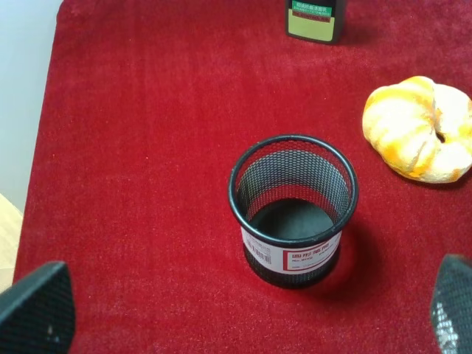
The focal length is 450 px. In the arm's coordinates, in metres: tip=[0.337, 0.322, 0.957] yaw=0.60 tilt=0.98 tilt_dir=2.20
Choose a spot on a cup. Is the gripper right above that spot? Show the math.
Cup: pixel (293, 214)
Where the gripper would land: below the image
Error right in the image: about 0.036 m
Error up in the image: about 0.147 m
Image right, in the arm's axes = (cos(yaw), sin(yaw)) = (cos(0.60), sin(0.60)) = (0.825, 0.565)
Image up, in the arm's axes = (-sin(yaw), cos(yaw)) = (-0.565, 0.825)
Move = error right * image right + error up * image up = 0.036 * (0.825, 0.565) + 0.147 * (-0.565, 0.825) = (-0.053, 0.142) m
Target = tip + move = (0.337, 0.322) + (-0.053, 0.142) = (0.284, 0.464) m
Distance to move = sqrt((-0.053)^2 + 0.142^2) = 0.152 m
Lined up (within 0.02 m)? 0.152 >= 0.02, so no
